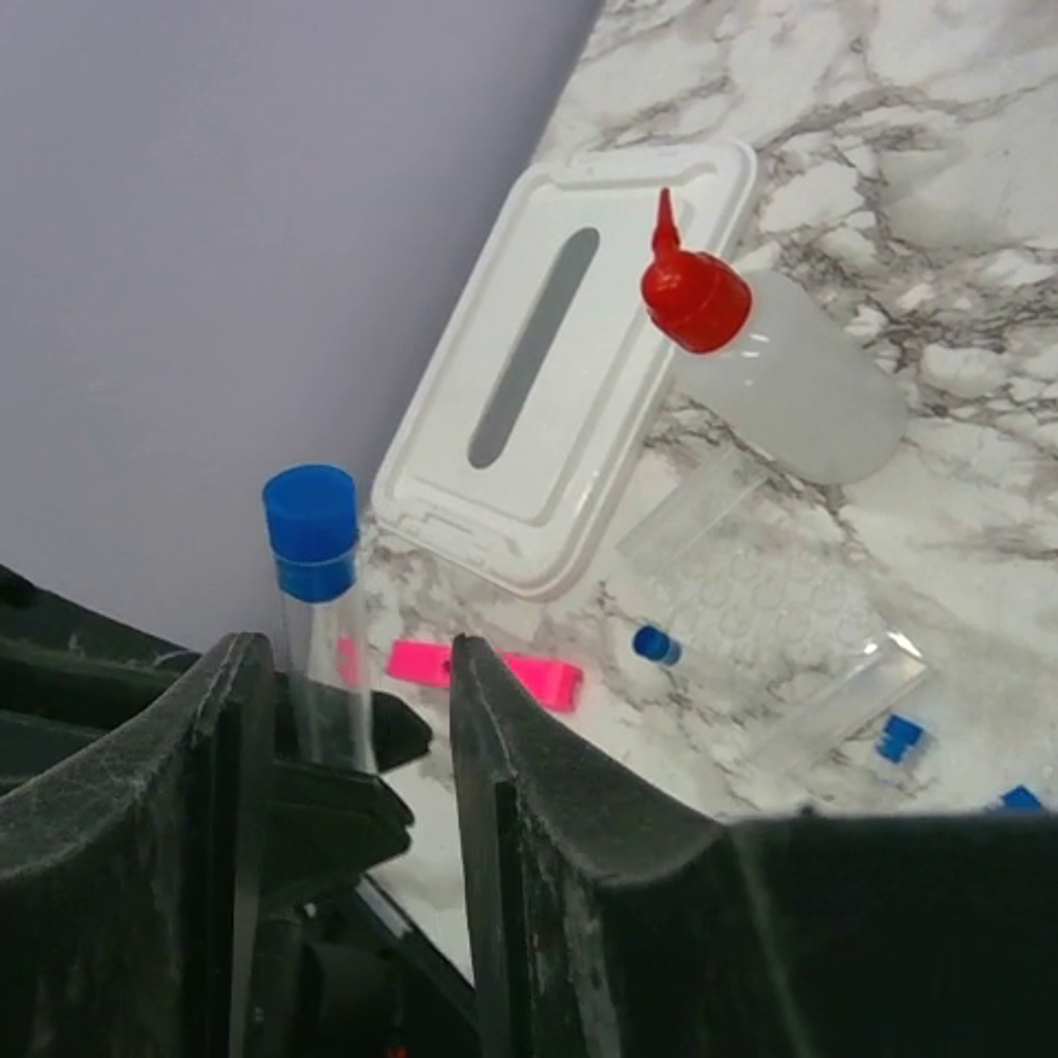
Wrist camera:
If I'm facing the camera, should I look to my right or left of the white lid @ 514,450 to find the blue cap @ 314,519?
right
A vertical partition drawn in the image halfway between the white lid and the blue cap @ 314,519 splits the picture in two. Which part holds the white lid: left or right?
right
Subtracting the camera distance of the blue cap @ 314,519 from that of the white lid, is the result negative or positive?
positive
Cutting a taut straight cable from the camera to each object, which object, the blue cap @ 314,519 or the white lid, gets the longer cable?
the white lid
